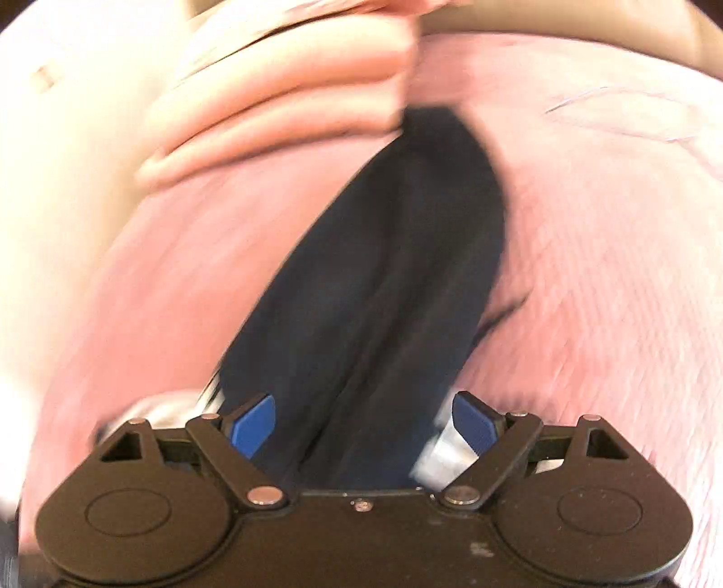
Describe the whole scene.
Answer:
A black gripper with blue pads on its jaws is at the bottom of the view, over a pink, soft-looking surface. A long dark piece of cloth lies across the middle, with some whitish material near the gripper. Folded peach-coloured fabric sits at the upper left, and the image is somewhat blurry.
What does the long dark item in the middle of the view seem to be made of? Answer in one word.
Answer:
Fabric
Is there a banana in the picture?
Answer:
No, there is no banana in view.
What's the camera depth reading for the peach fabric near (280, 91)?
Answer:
~46.8cm
